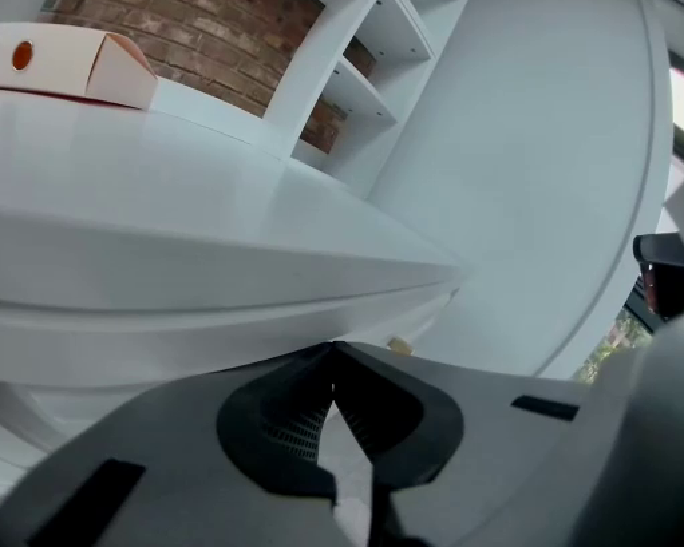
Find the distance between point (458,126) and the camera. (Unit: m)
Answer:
0.633 m
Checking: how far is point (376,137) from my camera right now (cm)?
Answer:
51.1 cm
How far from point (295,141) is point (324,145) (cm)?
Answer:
41.6 cm
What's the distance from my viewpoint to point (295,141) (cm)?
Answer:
34.1 cm
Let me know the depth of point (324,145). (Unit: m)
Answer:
0.684 m
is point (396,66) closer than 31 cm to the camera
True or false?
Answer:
False
